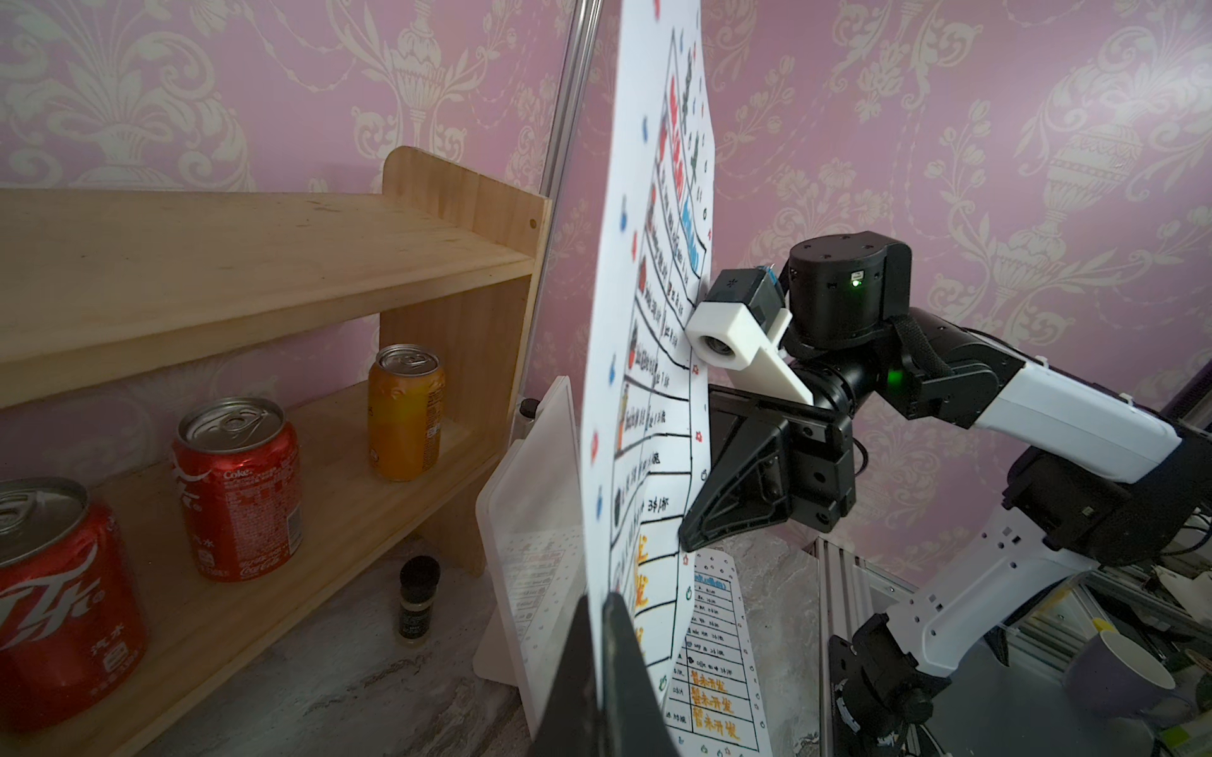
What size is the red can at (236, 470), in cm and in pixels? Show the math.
Physical size ≈ 11.9 cm
Opposite edges: (232, 398), (243, 579)
Size in the image = √((243 − 232)² + (579 − 398)²) = 181 px
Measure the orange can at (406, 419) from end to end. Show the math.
Physical size ≈ 12.2 cm
Opposite edges: (406, 344), (406, 481)
Size in the image = 481 − 344 = 137 px
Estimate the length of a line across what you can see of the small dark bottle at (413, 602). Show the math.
Physical size ≈ 10.6 cm
Opposite edges: (406, 643), (423, 555)
Size in the image = √((423 − 406)² + (643 − 555)²) = 90 px
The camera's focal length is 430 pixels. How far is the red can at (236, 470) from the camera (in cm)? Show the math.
Distance = focal length × physical size ÷ size in the image = 430 × 11.9 ÷ 181 = 28.3 cm
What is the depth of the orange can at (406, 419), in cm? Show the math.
Distance = focal length × physical size ÷ size in the image = 430 × 12.2 ÷ 137 = 38.3 cm
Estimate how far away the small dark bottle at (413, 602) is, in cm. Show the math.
Distance = focal length × physical size ÷ size in the image = 430 × 10.6 ÷ 90 = 50.6 cm
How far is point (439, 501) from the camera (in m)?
0.417
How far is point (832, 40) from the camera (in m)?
0.616
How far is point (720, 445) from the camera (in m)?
0.260
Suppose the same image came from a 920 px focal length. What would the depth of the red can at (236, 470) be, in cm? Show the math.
Distance = focal length × physical size ÷ size in the image = 920 × 11.9 ÷ 181 = 60.5 cm
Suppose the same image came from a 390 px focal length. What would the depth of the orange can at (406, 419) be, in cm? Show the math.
Distance = focal length × physical size ÷ size in the image = 390 × 12.2 ÷ 137 = 34.7 cm
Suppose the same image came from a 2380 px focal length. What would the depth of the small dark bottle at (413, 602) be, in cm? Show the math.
Distance = focal length × physical size ÷ size in the image = 2380 × 10.6 ÷ 90 = 280.3 cm
